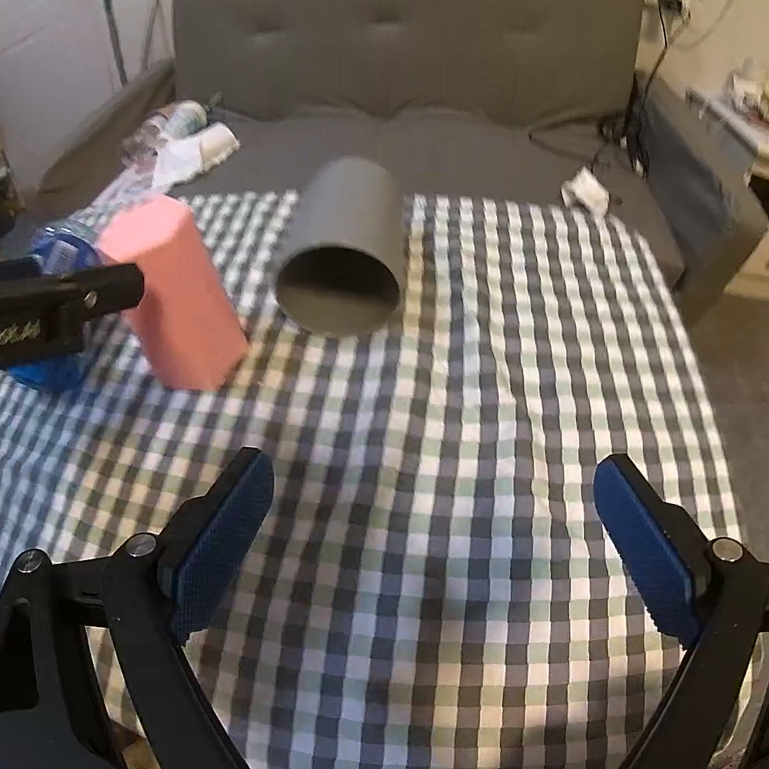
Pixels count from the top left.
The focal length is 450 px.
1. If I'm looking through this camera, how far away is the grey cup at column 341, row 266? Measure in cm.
29.1 cm
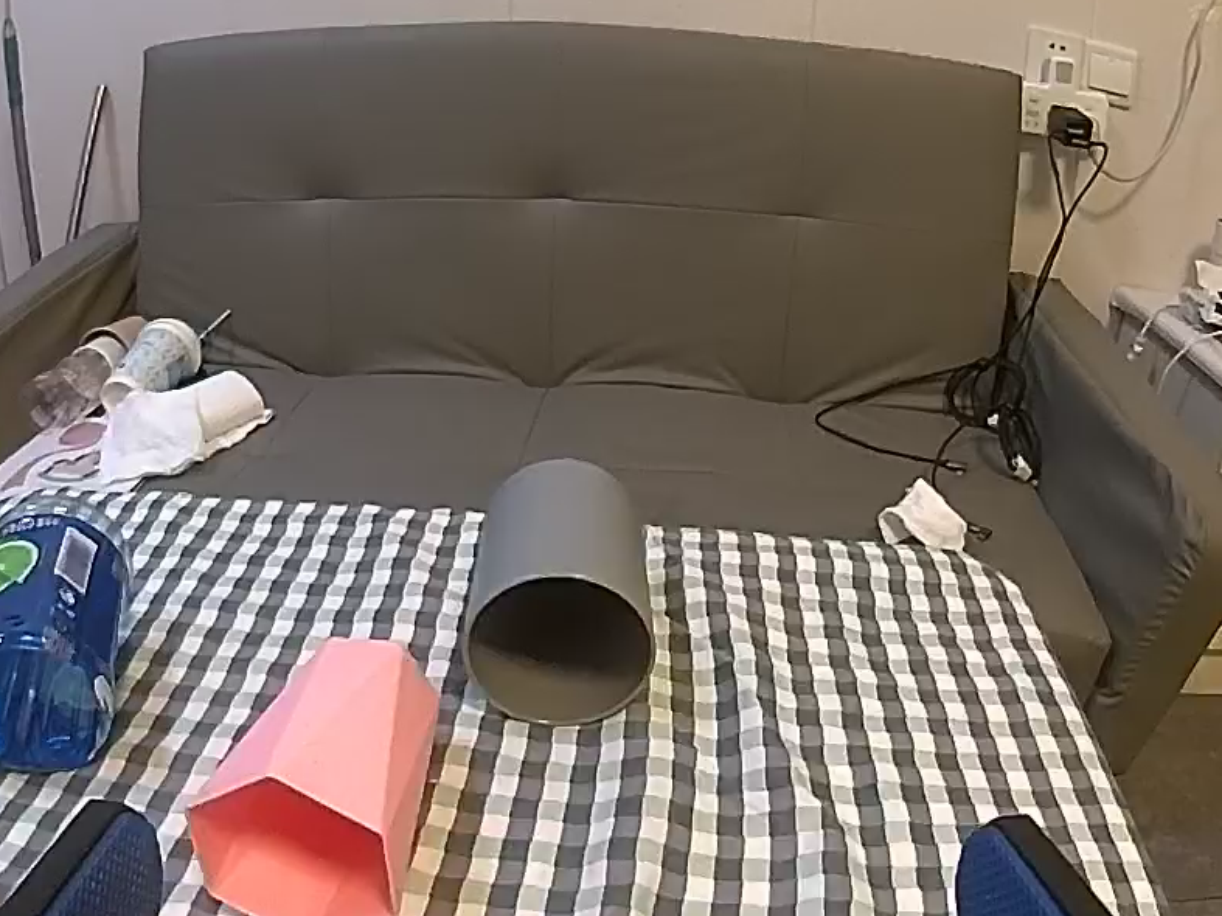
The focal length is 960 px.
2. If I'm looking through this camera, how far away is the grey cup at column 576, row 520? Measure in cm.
37.4 cm
